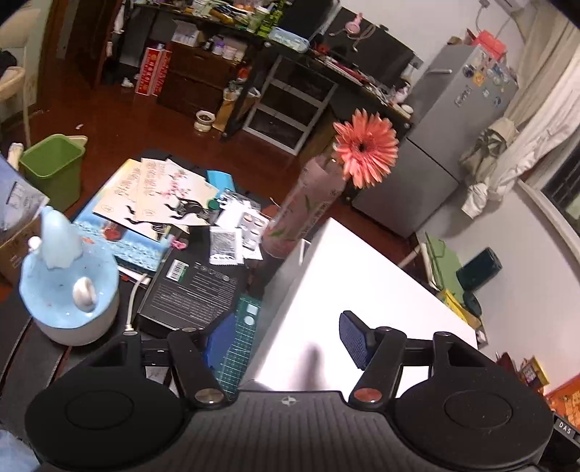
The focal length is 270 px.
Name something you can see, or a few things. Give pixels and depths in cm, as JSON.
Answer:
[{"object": "blue-and-white ornament", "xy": [67, 279], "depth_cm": 16.5}, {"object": "black carton", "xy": [189, 294], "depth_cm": 28.4}, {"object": "orange-pink flower", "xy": [364, 149], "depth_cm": 31.4}]

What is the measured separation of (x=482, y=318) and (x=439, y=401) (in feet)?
4.589

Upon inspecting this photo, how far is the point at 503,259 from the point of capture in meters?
1.066

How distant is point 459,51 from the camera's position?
1.041 metres

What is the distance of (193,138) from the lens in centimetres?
148.3

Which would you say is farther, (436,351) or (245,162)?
(245,162)

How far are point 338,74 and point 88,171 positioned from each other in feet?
4.491

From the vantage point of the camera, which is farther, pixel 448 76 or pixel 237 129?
pixel 237 129

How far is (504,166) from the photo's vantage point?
1054 millimetres

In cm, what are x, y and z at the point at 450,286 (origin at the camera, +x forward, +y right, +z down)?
(108.3, 74.0, 14.9)

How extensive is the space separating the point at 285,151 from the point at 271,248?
64.44 inches

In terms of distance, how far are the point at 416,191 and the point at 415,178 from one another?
9.2 centimetres

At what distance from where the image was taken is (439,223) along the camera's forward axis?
1652mm

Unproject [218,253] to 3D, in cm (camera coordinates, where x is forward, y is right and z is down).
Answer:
(39.3, -10.5, 0.0)

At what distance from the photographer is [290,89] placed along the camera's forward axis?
1608 mm

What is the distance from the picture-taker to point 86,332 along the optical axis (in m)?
0.191

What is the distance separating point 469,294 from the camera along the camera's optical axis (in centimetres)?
111.4

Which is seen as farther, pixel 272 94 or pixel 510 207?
pixel 272 94
